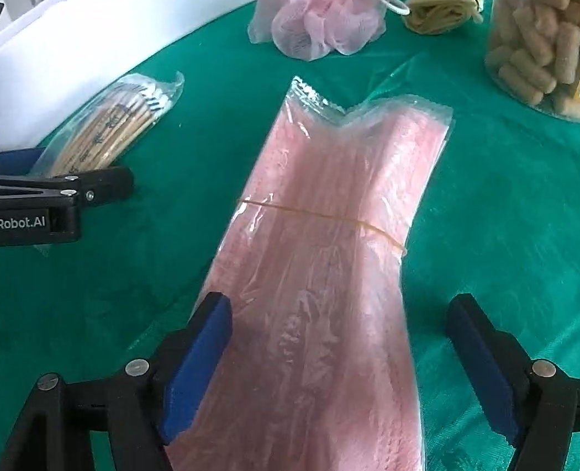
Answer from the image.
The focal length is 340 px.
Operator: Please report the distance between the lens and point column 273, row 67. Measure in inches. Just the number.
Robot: 9.1
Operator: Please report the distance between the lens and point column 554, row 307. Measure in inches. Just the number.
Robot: 3.8
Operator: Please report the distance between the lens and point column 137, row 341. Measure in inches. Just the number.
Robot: 5.1
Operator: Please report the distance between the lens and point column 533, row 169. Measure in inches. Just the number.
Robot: 5.1
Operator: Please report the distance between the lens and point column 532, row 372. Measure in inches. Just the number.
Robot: 2.4
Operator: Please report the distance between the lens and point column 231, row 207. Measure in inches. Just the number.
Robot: 6.3
